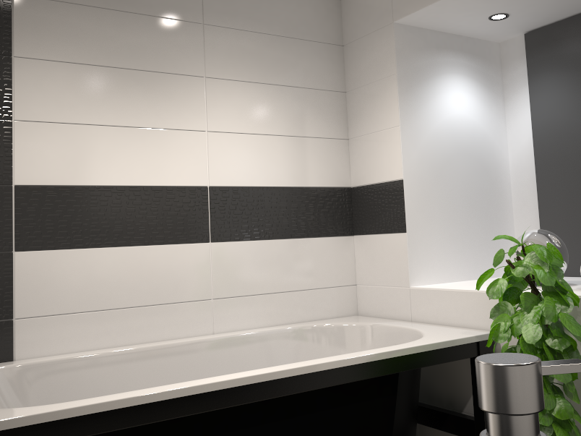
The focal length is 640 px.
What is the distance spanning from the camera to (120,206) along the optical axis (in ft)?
9.82

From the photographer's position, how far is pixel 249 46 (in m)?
3.39

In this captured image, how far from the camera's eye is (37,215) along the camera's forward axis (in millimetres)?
2807

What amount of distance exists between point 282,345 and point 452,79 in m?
1.73

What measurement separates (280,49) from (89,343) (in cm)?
180

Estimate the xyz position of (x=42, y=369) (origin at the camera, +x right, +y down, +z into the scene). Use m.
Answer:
(-1.01, 0.62, 2.70)

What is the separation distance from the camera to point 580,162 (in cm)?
333

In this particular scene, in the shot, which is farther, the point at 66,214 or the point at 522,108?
the point at 522,108

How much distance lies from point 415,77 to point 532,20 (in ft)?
2.35

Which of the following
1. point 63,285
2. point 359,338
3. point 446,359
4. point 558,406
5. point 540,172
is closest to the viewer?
point 558,406

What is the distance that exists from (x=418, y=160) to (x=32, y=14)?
6.53 feet

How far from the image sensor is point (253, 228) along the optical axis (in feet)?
11.0

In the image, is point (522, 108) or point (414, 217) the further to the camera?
point (522, 108)

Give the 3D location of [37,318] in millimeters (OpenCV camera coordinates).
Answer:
(-1072, 423, 2789)

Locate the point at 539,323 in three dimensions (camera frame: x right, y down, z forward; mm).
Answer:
(872, 369, 2238)

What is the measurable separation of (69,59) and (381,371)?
1924mm

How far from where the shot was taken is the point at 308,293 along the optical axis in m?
3.51

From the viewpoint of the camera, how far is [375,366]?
2470 millimetres

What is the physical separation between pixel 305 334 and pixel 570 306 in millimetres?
1446

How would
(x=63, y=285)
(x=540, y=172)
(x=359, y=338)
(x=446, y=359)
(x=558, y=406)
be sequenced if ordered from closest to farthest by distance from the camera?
(x=558, y=406) → (x=446, y=359) → (x=63, y=285) → (x=359, y=338) → (x=540, y=172)

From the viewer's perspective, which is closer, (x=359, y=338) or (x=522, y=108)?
(x=359, y=338)

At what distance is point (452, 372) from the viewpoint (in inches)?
120

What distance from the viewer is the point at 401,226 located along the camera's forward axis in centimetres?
333
